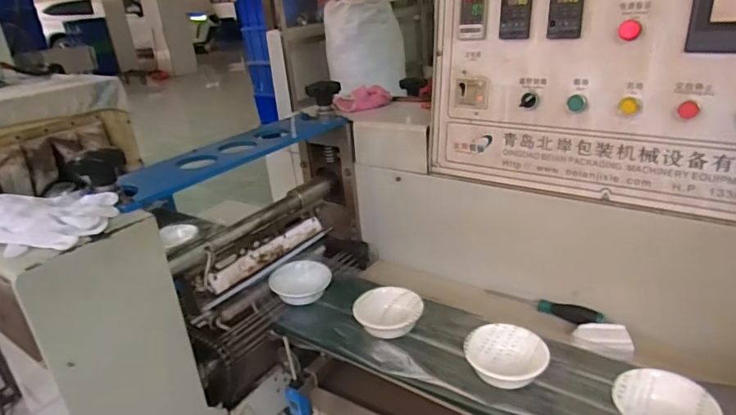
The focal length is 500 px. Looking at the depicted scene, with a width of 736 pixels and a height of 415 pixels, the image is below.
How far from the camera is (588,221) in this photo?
0.831 m

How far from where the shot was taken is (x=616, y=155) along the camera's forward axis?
0.777 m

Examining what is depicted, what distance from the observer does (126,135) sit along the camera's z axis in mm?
1606

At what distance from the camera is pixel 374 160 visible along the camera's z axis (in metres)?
1.055

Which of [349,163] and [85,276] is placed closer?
[85,276]

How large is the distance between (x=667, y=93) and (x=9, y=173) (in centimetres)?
157.0

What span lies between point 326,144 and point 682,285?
707mm

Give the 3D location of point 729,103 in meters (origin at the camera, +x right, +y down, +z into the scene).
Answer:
(0.487, -0.140, 0.677)

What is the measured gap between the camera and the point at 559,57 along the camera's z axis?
2.584 feet

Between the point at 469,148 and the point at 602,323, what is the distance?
37.5 centimetres

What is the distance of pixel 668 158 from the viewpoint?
73.5 cm

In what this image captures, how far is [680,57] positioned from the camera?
0.696 metres

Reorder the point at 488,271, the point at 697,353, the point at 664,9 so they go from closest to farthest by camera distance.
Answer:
1. the point at 664,9
2. the point at 697,353
3. the point at 488,271

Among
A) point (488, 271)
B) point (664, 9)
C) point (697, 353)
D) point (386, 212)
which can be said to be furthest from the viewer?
point (386, 212)

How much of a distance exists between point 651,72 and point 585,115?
106mm

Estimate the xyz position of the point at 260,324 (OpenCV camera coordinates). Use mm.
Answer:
(-190, 206, 883)

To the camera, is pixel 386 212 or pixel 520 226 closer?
pixel 520 226

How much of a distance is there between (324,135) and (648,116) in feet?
2.026

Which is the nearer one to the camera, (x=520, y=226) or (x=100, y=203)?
(x=100, y=203)

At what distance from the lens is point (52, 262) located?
59.7 centimetres

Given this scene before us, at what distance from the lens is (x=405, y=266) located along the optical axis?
111.0 cm

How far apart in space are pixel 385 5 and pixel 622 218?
215.3 cm

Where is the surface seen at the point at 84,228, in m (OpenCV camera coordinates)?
(-0.358, 0.026, 0.632)
